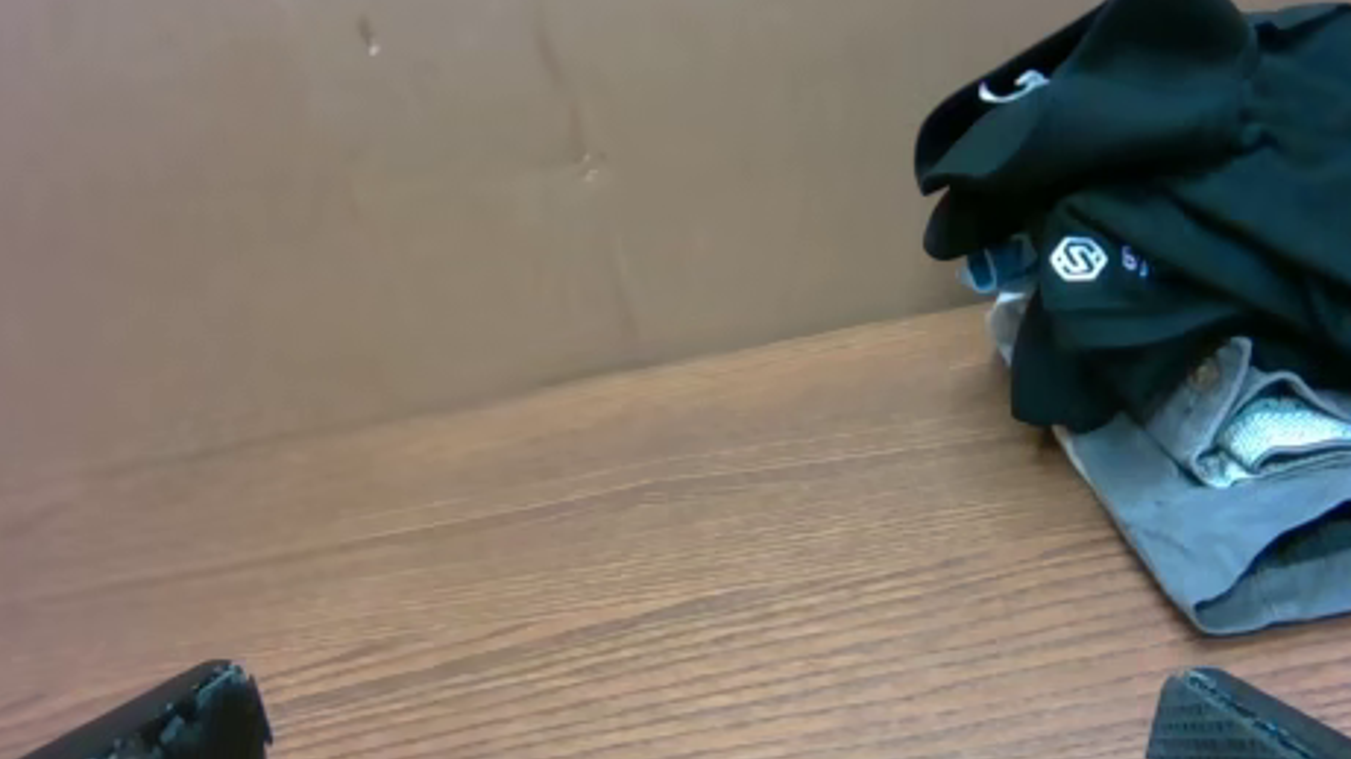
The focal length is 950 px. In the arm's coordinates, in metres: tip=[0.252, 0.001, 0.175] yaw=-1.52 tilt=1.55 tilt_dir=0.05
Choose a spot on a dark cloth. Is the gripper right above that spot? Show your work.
Dark cloth: pixel (1279, 165)
Where the gripper would land: below the image
Gap right in the image: about 0.199 m
Gap up in the image: about 0.272 m
Image right, in the arm's axes = (cos(yaw), sin(yaw)) = (cos(-1.52), sin(-1.52)) = (0.051, -0.999)
Image up, in the arm's axes = (-sin(yaw), cos(yaw)) = (0.999, 0.051)
Move = gap right * image right + gap up * image up = 0.199 * (0.051, -0.999) + 0.272 * (0.999, 0.051) = (0.282, -0.185) m
Goal = tip + move = (0.252, 0.001) + (0.282, -0.185) = (0.534, -0.184) m
Length of the move = sqrt(0.282^2 + (-0.185)^2) = 0.337 m
Lined up (within 0.02 m)? 0.337 >= 0.02, so no
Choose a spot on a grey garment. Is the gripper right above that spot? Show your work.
Grey garment: pixel (1305, 546)
Where the gripper would land: below the image
Gap right in the image: about 0.173 m
Gap up in the image: about 0.198 m
Image right, in the arm's axes = (cos(yaw), sin(yaw)) = (cos(-1.52), sin(-1.52)) = (0.051, -0.999)
Image up, in the arm's axes = (-sin(yaw), cos(yaw)) = (0.999, 0.051)
Move = gap right * image right + gap up * image up = 0.173 * (0.051, -0.999) + 0.198 * (0.999, 0.051) = (0.207, -0.163) m
Goal = tip + move = (0.252, 0.001) + (0.207, -0.163) = (0.459, -0.162) m
Length of the move = sqrt(0.207^2 + (-0.163)^2) = 0.263 m
Lined up (within 0.02 m)? 0.263 >= 0.02, so no
